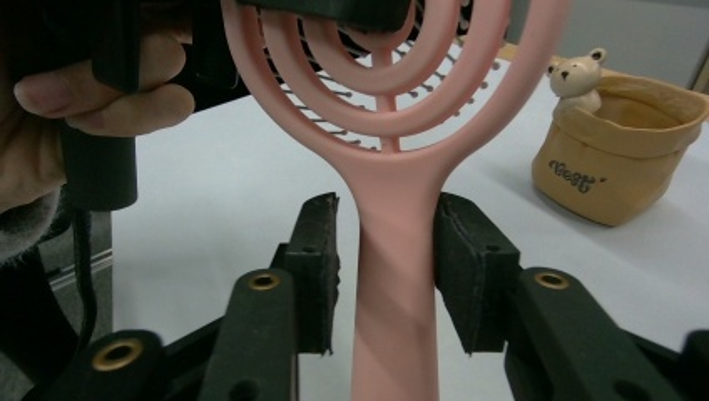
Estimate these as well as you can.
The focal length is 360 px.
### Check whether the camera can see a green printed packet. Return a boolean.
False

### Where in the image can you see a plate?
Can't see any plate

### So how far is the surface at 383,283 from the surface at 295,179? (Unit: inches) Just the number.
10.7

